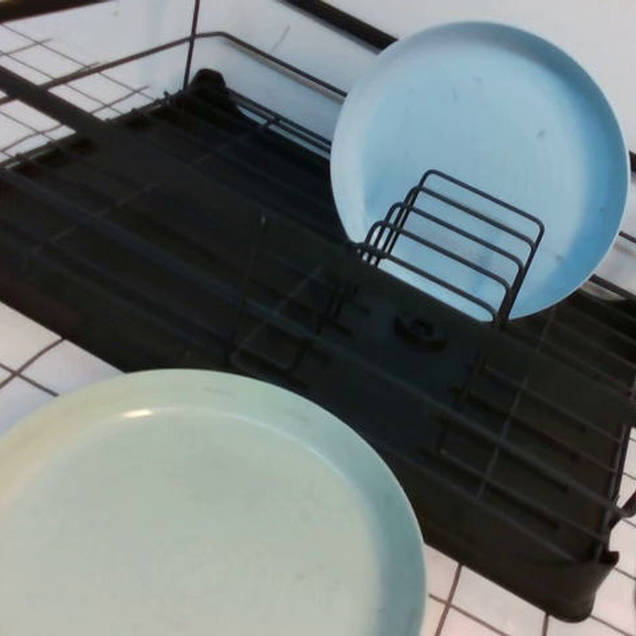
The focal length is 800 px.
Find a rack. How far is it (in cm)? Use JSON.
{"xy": [166, 232], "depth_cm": 50.1}
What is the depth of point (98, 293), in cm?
43.0
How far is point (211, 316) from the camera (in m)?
0.451
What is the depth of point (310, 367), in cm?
45.6
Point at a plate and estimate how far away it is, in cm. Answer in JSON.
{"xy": [481, 102], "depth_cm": 50.4}
